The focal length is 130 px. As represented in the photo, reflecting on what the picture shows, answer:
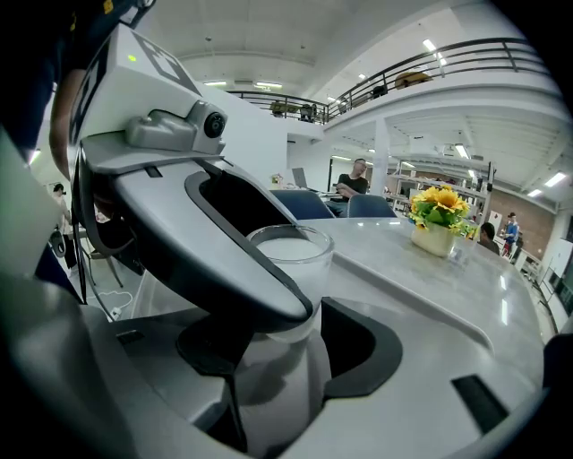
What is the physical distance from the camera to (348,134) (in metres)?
3.456

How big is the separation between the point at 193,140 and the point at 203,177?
4.0cm

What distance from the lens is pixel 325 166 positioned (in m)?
5.121

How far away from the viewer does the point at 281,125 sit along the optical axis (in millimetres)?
2470

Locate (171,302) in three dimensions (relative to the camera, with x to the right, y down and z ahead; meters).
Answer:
(-0.142, 0.087, 0.124)

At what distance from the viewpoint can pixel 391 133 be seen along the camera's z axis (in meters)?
2.716

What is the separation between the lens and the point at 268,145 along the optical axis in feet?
8.166

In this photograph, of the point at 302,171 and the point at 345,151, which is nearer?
the point at 302,171

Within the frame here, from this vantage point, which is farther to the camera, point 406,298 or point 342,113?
point 342,113

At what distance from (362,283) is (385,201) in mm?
771

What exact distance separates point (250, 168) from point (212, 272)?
2.822 metres

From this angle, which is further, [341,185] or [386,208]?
[341,185]

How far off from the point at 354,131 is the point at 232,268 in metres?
4.626

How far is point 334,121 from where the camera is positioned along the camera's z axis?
126.68 inches

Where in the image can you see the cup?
[300, 261]

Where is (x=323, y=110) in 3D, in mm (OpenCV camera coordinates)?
(1220, -4044, 3545)

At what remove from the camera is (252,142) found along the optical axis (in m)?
2.310

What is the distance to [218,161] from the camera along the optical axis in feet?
0.379
